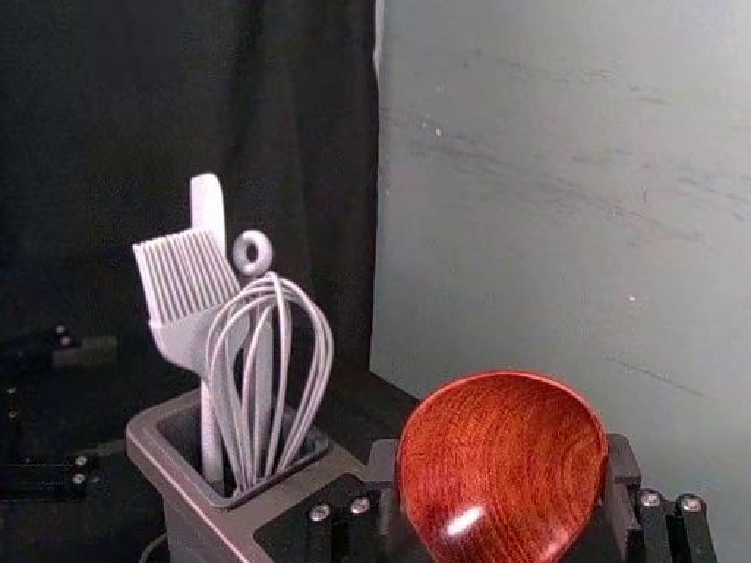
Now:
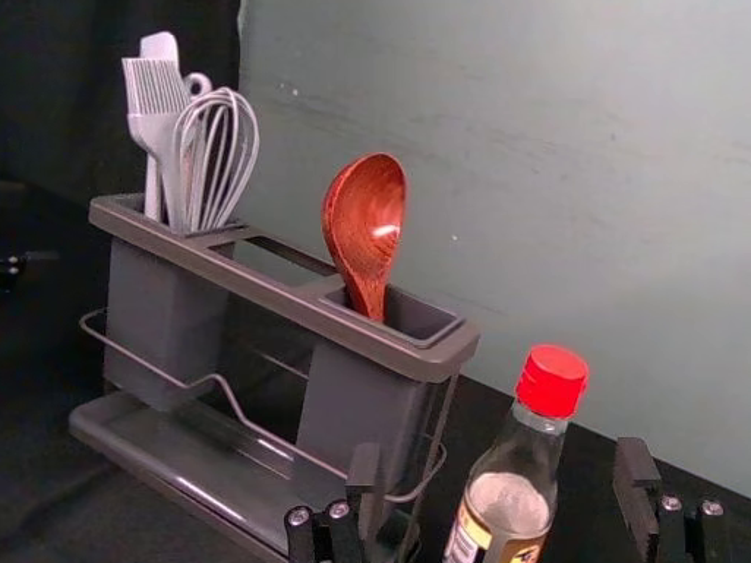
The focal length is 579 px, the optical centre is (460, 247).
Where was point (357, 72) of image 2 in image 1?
[505, 105]
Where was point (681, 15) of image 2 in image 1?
out of view
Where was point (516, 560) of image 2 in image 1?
out of view
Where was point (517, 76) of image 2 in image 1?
[710, 95]
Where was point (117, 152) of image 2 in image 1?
[265, 213]
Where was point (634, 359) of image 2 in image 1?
out of view
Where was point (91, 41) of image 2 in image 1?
[231, 106]
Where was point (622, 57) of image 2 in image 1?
out of view
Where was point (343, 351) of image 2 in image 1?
out of view
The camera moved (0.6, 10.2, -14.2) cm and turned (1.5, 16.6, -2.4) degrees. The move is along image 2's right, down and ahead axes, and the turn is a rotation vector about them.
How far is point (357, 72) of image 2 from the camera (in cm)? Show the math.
Same point in image 1: (505, 105)
Lens distortion: small
With the camera's turn undone = (505, 105) rotated by (-1.5, -16.6, 2.4) degrees = (341, 117)
Shift in y = 117 − 72 = 45 px
Pixels from centre = 117 − 247 = -130 px
Depth = (focal length × move down − pixels from centre × move ahead) / shift = (579 × 10.2 − (-130) × (-14.2)) / 45 = (5905.8 − 1846) / 45 = 4059.8 / 45 = 90.2 cm
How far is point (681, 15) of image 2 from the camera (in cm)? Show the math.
Same point in image 1: out of view, so can't triangulate
Estimated depth ≈ 71.4 cm
